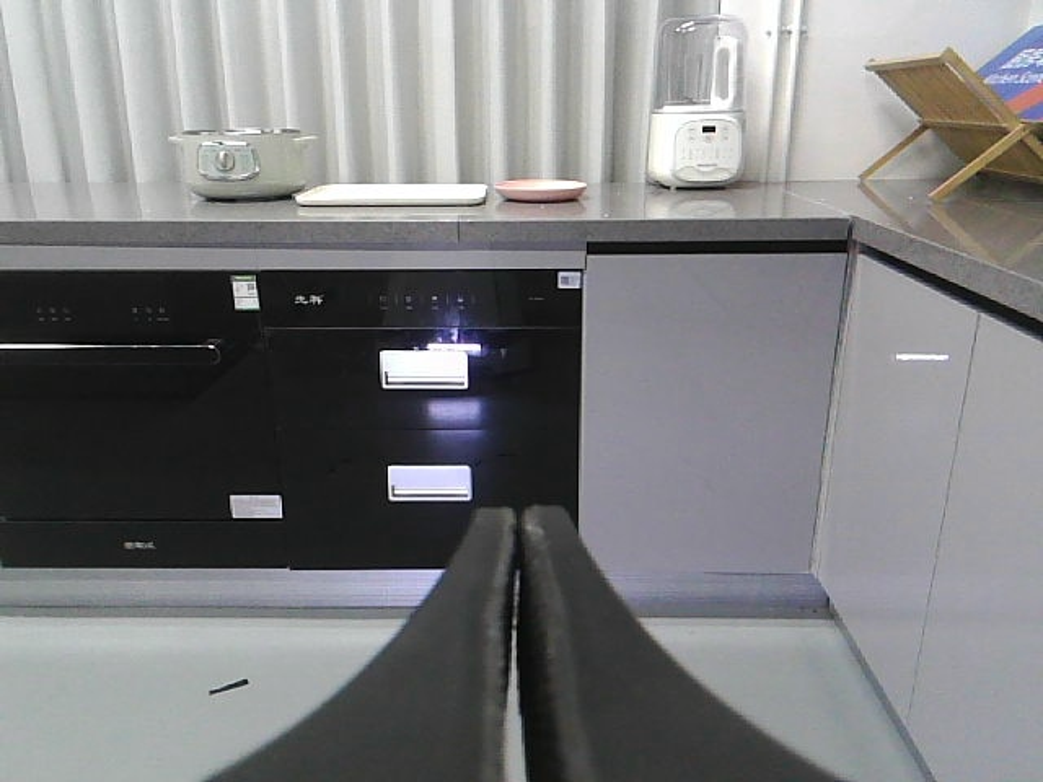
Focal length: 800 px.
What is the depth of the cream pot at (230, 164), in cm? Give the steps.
Real span ≈ 23.7 cm
Edges: (181, 164), (303, 164)
Span in the image = 303 - 181 = 122 px
Distance = focal length · real span / span in the image = 800 · 23.7 / 122 = 155.4 cm
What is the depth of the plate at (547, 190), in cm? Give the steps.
Real span ≈ 18.0 cm
Edges: (496, 190), (584, 190)
Span in the image = 584 - 496 = 88 px
Distance = focal length · real span / span in the image = 800 · 18.0 / 88 = 163.6 cm
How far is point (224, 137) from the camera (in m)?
1.594
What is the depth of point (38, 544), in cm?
164.8
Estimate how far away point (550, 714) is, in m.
0.078
